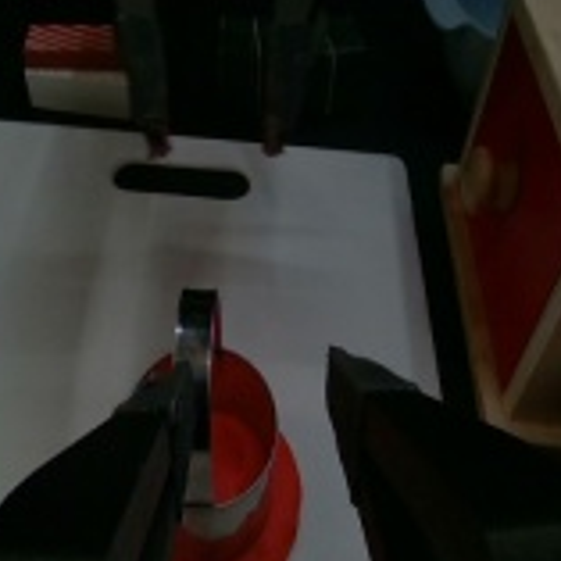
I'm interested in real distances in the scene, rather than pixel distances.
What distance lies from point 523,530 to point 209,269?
23.7 centimetres

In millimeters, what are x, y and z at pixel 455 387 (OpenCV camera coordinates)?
(84, 39, 276)

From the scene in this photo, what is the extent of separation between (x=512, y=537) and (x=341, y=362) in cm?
6.4

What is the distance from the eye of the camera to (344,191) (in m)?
0.349

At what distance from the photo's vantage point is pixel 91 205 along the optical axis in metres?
0.322

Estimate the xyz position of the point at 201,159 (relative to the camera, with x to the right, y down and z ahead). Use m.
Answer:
(-0.051, -0.058, 0.357)

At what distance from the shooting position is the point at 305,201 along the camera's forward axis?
340 millimetres

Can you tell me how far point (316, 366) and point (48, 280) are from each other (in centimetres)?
14.3

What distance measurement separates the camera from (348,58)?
390mm

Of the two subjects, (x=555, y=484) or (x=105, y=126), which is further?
(x=105, y=126)

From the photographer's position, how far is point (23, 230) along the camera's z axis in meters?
0.305

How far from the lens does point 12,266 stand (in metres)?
0.288

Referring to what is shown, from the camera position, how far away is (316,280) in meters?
0.299

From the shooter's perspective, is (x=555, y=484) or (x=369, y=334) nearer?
(x=555, y=484)

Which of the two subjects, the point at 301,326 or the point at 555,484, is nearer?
the point at 555,484

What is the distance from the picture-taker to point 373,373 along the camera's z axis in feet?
0.412

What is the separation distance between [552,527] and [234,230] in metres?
0.256

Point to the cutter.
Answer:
[201, 448]
